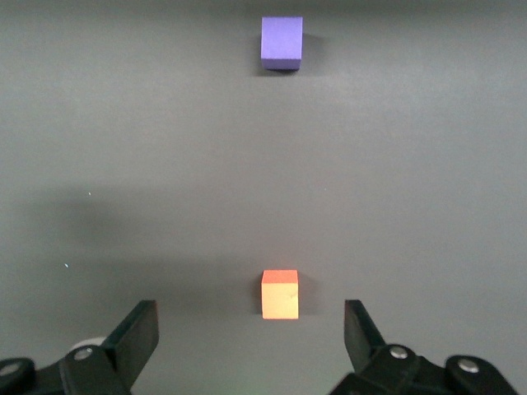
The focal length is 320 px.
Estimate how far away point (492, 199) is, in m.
0.55
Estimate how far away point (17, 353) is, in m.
0.65
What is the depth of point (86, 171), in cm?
58.5
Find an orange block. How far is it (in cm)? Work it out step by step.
Position in the image: (278, 283)
Endpoints: (279, 270), (279, 318)
Size in pixels = 318 − 270 = 48 px
Physical size ≈ 8.3 cm
Depth = focal length × physical size ÷ size in pixels = 320 × 8.3 ÷ 48 = 55.3 cm
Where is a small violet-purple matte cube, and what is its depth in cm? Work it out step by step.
Position in the image: (281, 30)
Endpoints: (261, 43), (301, 43)
Size in pixels = 301 − 261 = 40 px
Physical size ≈ 6.1 cm
Depth = focal length × physical size ÷ size in pixels = 320 × 6.1 ÷ 40 = 48.8 cm
